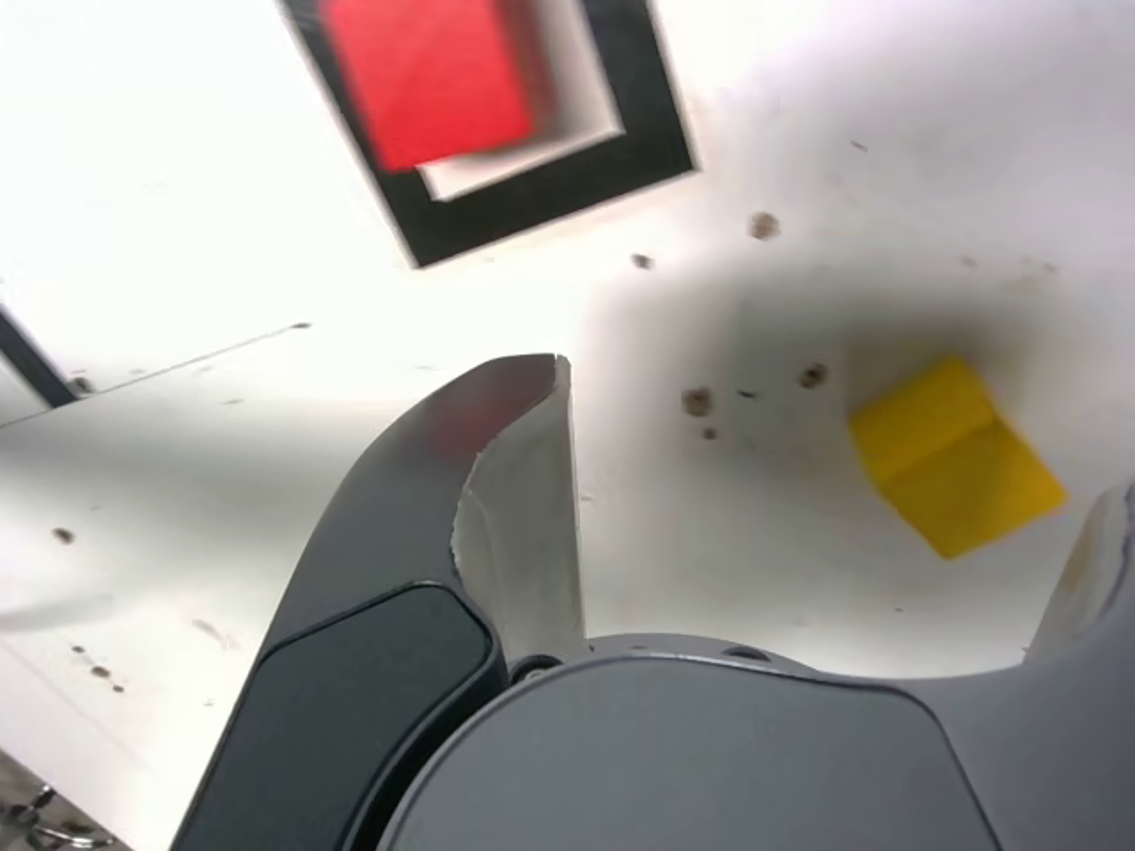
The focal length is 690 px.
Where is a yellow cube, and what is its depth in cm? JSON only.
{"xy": [947, 461], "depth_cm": 19.8}
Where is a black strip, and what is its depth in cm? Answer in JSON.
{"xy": [648, 155], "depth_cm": 20.3}
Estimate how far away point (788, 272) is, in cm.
21.5
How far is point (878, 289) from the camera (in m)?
0.214
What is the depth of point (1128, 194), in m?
0.189
